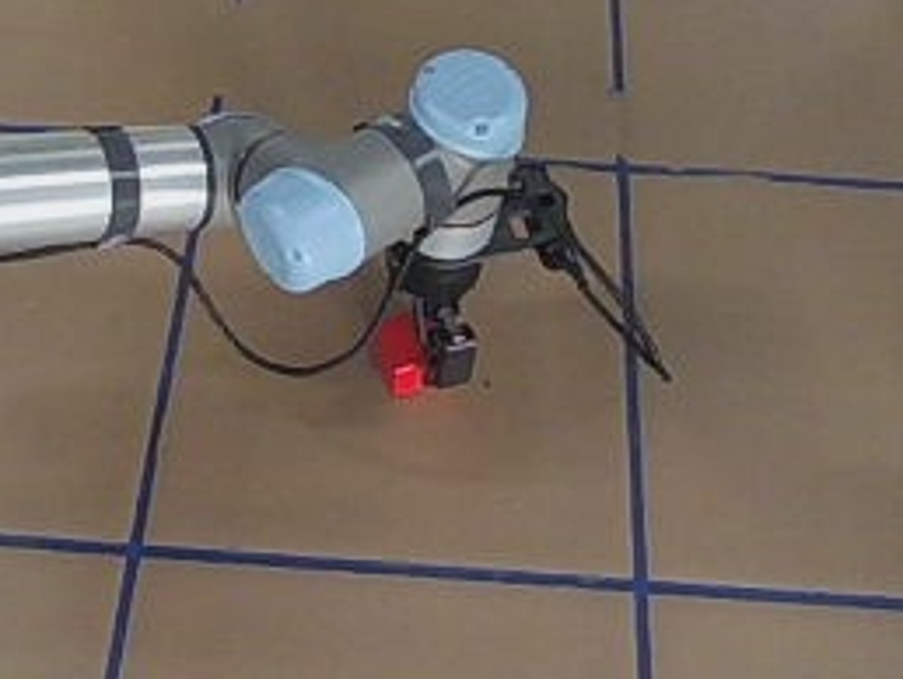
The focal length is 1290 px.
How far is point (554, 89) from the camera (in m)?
1.30
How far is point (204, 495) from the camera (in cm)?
105.0
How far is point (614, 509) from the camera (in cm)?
104.2
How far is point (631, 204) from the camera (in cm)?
121.6
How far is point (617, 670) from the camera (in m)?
0.97
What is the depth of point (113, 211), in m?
0.84
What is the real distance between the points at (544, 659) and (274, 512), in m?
0.24
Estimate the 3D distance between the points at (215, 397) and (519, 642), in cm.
32.0
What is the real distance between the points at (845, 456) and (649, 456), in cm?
16.3
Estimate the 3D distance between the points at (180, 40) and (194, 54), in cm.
2.4
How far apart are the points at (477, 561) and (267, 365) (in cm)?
24.3
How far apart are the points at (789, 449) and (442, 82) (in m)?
0.48
